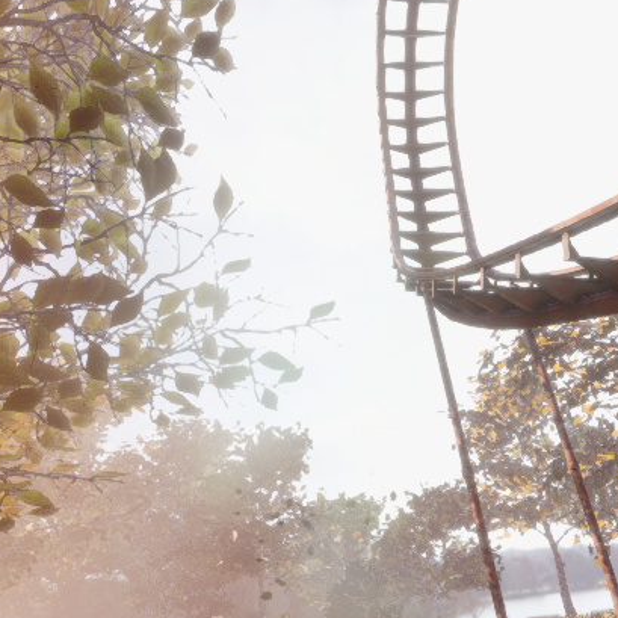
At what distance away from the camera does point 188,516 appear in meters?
63.3

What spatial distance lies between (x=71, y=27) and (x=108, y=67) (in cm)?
655

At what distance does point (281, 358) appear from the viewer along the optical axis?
10.7 m

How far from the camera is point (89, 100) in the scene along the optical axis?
4.82 m

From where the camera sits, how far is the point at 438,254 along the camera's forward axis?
44.8ft

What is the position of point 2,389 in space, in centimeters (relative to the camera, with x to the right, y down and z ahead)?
(-469, 130, 766)

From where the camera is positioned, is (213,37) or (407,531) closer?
(213,37)

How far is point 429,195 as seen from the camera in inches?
603

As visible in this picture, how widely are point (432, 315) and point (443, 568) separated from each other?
179 feet

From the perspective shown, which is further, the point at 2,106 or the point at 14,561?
the point at 14,561

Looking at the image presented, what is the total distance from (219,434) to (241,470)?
21586 mm

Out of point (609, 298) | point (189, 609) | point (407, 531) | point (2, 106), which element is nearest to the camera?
point (609, 298)

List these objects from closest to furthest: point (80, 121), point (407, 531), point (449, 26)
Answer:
1. point (80, 121)
2. point (449, 26)
3. point (407, 531)

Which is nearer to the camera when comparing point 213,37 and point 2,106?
point 213,37

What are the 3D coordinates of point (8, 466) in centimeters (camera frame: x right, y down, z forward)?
(-2631, 1415, 4294)

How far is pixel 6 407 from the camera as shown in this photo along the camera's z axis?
18.7 feet

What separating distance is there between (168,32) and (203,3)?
997 mm

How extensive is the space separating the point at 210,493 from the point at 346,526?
17.7 meters

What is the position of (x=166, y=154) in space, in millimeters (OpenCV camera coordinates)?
(-1667, -1781, 6164)

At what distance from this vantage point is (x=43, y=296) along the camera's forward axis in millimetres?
6729

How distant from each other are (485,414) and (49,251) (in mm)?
62243

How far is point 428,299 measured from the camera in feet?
32.5

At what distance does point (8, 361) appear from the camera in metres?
5.80
